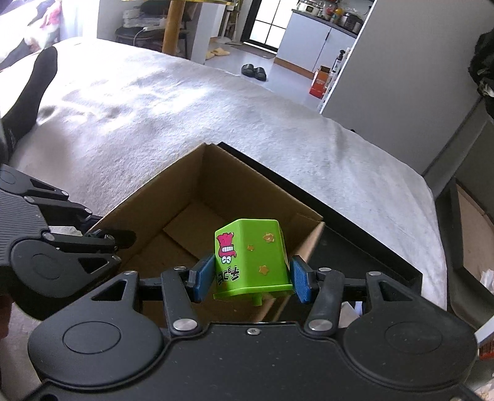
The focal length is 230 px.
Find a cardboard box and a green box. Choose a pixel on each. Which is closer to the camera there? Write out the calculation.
Cardboard box: at (175, 213), depth ≈ 25.5 cm
Green box: at (249, 247), depth ≈ 12.3 cm
Comparison: 12.3 < 25.5
Closer: green box
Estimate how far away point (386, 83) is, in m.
1.07
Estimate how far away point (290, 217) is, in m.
0.22
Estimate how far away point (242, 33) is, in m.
2.44
